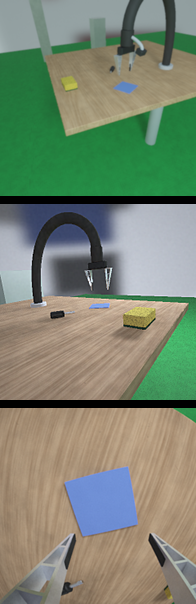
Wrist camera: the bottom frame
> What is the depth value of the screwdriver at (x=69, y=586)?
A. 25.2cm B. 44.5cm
A
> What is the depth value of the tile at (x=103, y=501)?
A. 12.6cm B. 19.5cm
B
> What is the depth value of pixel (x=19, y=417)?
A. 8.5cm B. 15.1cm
B
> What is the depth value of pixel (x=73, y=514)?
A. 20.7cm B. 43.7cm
A
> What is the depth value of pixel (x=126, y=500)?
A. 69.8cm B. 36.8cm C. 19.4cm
C
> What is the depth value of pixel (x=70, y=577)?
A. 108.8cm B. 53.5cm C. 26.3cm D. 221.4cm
C
